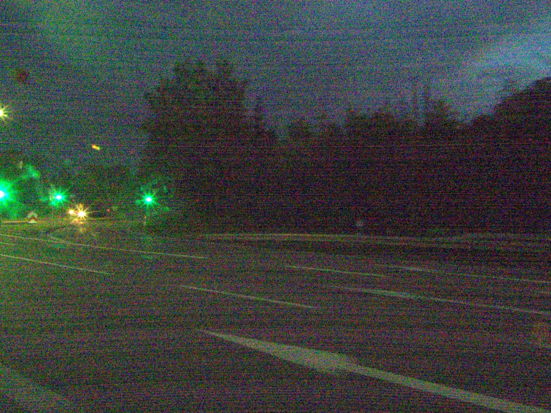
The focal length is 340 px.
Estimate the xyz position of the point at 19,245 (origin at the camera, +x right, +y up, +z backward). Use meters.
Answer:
(-11.25, -1.65, -14.90)

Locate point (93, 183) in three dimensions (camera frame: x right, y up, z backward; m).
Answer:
(-31.76, 3.81, -59.36)

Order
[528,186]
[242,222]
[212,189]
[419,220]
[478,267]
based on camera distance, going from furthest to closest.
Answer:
[212,189] > [242,222] > [419,220] > [528,186] > [478,267]

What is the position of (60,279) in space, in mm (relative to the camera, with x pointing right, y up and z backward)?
(-4855, -1598, -7637)

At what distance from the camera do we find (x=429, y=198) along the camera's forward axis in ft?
50.3

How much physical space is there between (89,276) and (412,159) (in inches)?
623

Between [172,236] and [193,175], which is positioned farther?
[193,175]

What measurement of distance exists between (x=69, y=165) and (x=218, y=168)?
54.5 m

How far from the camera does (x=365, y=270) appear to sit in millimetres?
9330

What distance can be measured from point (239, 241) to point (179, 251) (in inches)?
241

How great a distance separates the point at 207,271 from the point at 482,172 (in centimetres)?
1244

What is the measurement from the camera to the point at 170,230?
2732cm

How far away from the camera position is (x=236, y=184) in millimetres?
23980

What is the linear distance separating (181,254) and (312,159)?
10.7m

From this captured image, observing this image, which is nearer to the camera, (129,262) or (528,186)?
(129,262)

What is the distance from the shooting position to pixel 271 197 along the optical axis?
21500mm

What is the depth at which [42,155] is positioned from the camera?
6295 centimetres

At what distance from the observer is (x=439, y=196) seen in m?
15.2

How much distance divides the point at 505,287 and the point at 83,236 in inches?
819

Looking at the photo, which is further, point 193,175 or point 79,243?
point 193,175

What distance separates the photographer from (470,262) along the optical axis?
11549 millimetres

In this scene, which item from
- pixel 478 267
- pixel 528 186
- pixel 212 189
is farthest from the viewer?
pixel 212 189

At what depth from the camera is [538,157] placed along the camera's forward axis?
1323 cm
